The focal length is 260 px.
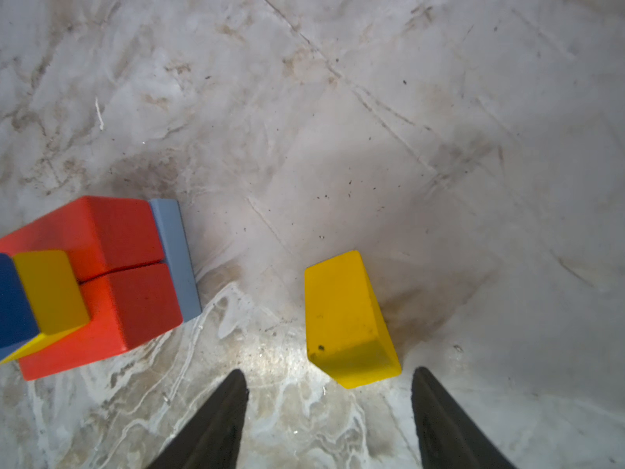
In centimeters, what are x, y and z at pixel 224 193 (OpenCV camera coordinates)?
(-4.6, -2.0, 14.1)

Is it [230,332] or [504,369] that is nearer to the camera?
[504,369]

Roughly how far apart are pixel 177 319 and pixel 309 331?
68 mm

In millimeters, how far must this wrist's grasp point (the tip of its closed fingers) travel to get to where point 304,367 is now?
42

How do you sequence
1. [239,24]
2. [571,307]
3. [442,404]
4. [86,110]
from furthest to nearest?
[86,110], [239,24], [571,307], [442,404]

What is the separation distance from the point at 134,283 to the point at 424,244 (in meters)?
0.126

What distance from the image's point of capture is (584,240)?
9.7cm

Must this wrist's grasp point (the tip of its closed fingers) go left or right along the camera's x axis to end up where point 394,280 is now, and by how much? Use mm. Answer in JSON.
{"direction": "right", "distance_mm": 33}

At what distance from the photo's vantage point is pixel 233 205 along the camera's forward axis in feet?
0.460

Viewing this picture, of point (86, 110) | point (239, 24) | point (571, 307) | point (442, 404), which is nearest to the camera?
point (442, 404)

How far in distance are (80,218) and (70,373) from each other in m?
0.132

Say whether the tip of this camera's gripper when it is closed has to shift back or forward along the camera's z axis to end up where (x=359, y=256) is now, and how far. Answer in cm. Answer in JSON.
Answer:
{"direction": "forward", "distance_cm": 2.5}

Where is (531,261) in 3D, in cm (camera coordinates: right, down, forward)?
(9.1, 1.0, 10.3)

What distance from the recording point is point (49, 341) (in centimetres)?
10.6

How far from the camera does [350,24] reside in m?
0.118

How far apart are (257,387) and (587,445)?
0.148m

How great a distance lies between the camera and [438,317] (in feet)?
0.375

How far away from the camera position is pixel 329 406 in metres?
0.131

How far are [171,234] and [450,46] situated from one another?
0.155 metres

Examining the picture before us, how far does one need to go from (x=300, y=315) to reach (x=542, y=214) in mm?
114

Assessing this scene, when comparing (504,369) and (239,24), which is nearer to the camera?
(504,369)

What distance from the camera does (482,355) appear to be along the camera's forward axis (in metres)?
0.110

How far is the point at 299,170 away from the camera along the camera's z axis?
0.129 m

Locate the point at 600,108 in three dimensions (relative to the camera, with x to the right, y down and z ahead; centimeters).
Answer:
(11.1, -4.6, 9.3)

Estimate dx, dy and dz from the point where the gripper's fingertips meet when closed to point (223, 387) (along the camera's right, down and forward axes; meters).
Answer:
(-0.033, -0.005, -0.010)

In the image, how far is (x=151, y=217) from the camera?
0.438ft

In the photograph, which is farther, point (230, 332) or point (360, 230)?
point (230, 332)
